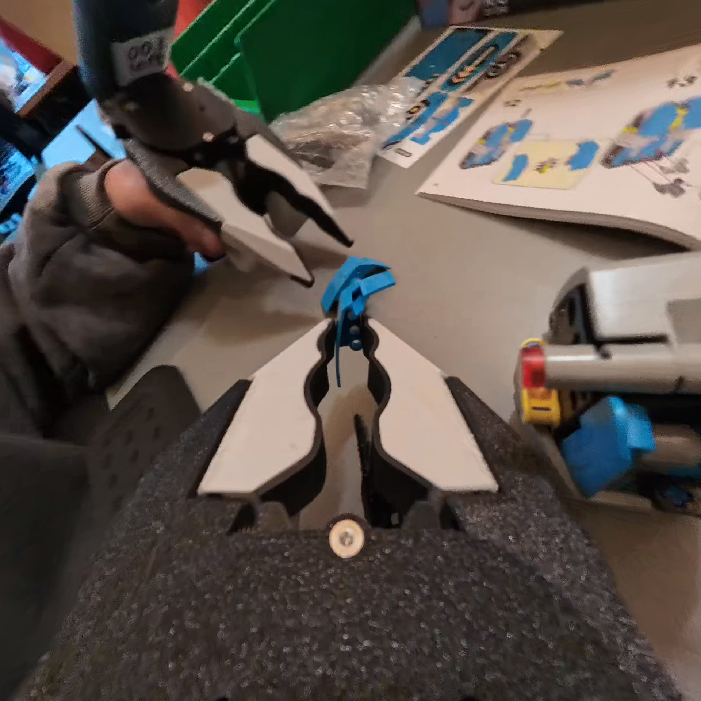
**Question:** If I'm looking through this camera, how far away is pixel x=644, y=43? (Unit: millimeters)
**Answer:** Roughly 208 millimeters

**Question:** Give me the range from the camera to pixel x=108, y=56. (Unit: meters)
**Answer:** Roughly 0.160 meters

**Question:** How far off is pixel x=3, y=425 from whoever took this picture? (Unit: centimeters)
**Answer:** Roughly 24.9 centimeters

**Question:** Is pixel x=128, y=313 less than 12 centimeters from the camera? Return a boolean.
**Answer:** False

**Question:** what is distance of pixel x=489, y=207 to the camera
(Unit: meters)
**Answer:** Roughly 0.199 meters

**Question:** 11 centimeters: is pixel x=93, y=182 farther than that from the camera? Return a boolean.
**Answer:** True

